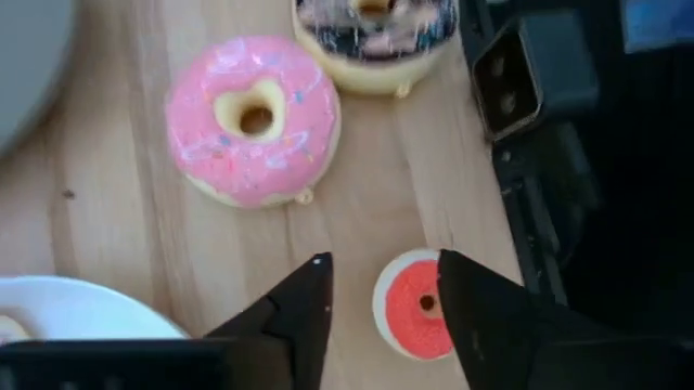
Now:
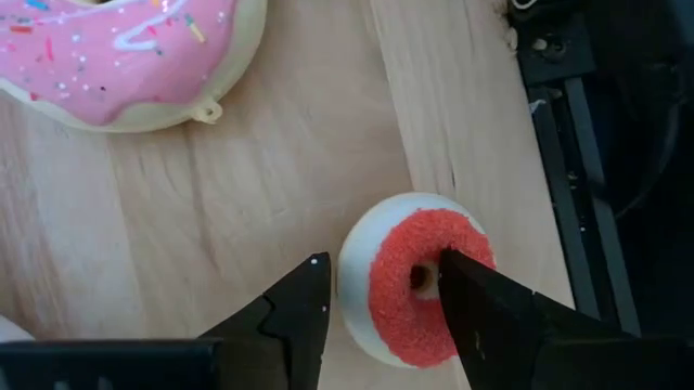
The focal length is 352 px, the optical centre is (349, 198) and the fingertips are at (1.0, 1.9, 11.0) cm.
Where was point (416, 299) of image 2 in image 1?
[425, 317]
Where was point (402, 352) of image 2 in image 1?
[409, 346]
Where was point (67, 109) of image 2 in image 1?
[234, 198]
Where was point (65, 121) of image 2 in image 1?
[226, 202]
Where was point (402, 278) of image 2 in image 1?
[411, 301]
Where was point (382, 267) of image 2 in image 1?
[395, 292]
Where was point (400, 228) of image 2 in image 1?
[411, 269]
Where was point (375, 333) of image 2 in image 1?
[390, 333]
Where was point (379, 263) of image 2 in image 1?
[393, 290]
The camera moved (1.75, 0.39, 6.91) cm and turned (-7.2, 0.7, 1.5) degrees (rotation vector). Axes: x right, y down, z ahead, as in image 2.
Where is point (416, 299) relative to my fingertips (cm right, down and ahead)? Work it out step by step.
In image 1: (425, 317)
Lens distortion: small
With the camera's turn undone = (425, 317) rotated by (7.2, -0.7, -1.5) degrees = (420, 267)
Parallax in y = 267 − 299 = -32 px
Pixels from centre = 267 − 198 = 69 px
Depth = (focal length × move down − pixels from centre × move ahead) ÷ parallax = (352 × 0.39 − 69 × 6.91) ÷ (-32) = (137.28 − 476.79) ÷ (-32) = -339.51 ÷ (-32) = 10.6 cm
Right of the camera = (x − centre x) × depth ÷ focal length = (416 − 349) × 10.6 ÷ 352 = 2.0 cm
Down from the camera = (y − centre y) × depth ÷ focal length = (299 − 198) × 10.6 ÷ 352 = 3.0 cm
From the fingertips = (right, down, depth) − fingertips = (2.0, 3.0, 10.6) − (1.0, 1.9, 11.0) = (1.0, 1.1, -0.4) cm
Would closing now pinch that exact spot? yes
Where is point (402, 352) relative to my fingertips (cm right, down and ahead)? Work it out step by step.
In image 1: (409, 346)
Lens distortion: small
With the camera's turn undone = (409, 346) rotated by (7.2, -0.7, -1.5) degrees = (405, 295)
Parallax in y = 295 − 352 = -57 px
Pixels from centre = 295 − 198 = 97 px
Depth = (focal length × move down − pixels from centre × move ahead) ÷ parallax = (352 × 0.39 − 97 × 6.91) ÷ (-57) = (137.28 − 670.27) ÷ (-57) = -532.99 ÷ (-57) = 9.4 cm
Right of the camera = (x − centre x) × depth ÷ focal length = (402 − 349) × 9.4 ÷ 352 = 1.4 cm
Down from the camera = (y − centre y) × depth ÷ focal length = (352 − 198) × 9.4 ÷ 352 = 4.1 cm
From the fingertips = (right, down, depth) − fingertips = (1.4, 4.1, 9.4) − (1.0, 1.9, 11.0) = (0.4, 2.2, -1.6) cm
Would closing now pinch that exact spot? maybe
